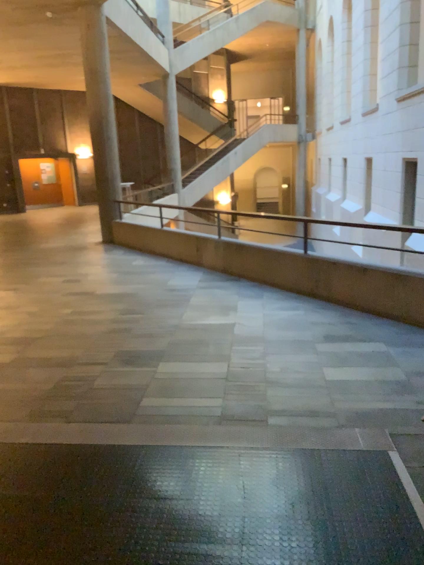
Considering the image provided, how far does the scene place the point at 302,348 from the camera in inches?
166

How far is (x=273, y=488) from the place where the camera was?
238 cm

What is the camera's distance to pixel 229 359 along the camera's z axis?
13.3 ft

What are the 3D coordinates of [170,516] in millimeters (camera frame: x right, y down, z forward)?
(-191, 1120, 2207)

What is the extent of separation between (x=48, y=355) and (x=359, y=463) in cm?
286

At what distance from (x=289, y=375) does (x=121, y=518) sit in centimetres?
186

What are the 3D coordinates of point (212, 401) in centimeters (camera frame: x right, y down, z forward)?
(1, 89, 336)

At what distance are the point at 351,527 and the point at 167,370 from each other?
2061 millimetres

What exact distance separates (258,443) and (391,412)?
37.3 inches

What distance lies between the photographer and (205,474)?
2.52 m

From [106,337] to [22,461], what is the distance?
200 centimetres

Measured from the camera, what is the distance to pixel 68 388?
364 cm

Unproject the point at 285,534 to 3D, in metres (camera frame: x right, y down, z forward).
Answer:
(0.32, 1.13, 2.08)

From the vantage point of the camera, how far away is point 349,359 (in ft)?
12.9

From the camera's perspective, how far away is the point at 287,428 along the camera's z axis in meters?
2.96

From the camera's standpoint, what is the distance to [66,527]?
7.11ft

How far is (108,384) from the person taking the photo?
3691mm
